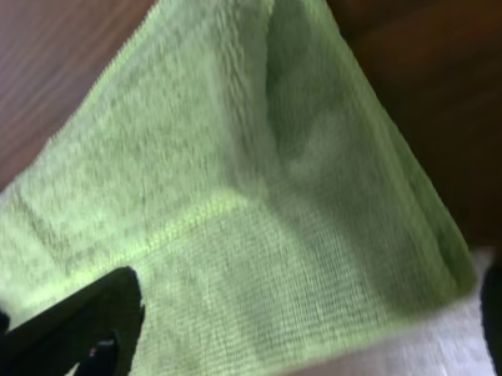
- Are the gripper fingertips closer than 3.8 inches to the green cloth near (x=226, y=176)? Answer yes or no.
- yes
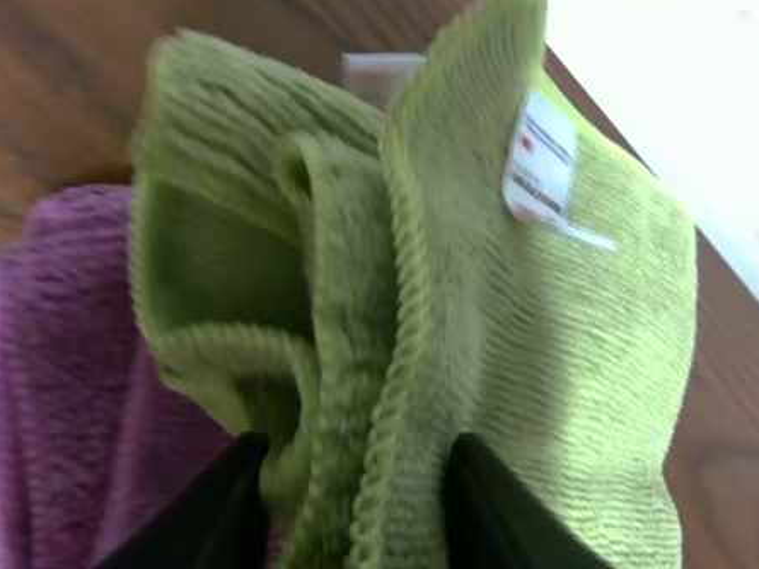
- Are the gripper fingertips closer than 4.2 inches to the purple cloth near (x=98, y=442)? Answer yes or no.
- yes
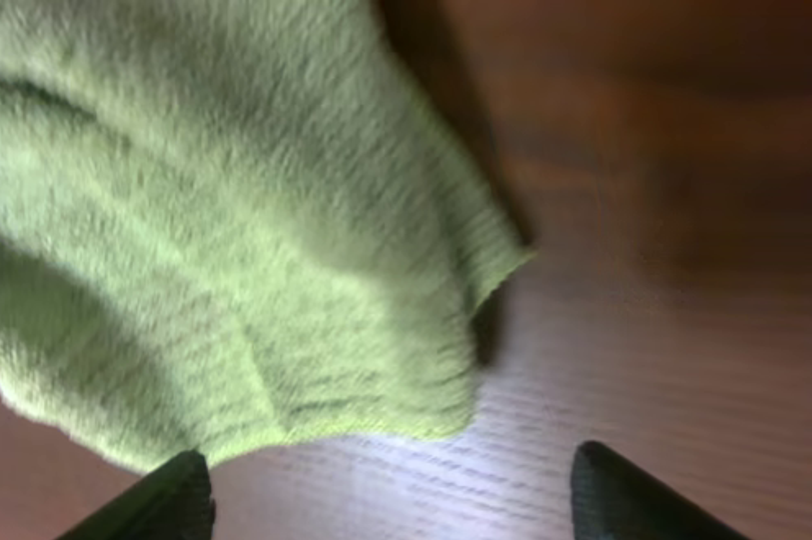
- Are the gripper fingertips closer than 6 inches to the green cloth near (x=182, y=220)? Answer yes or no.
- yes
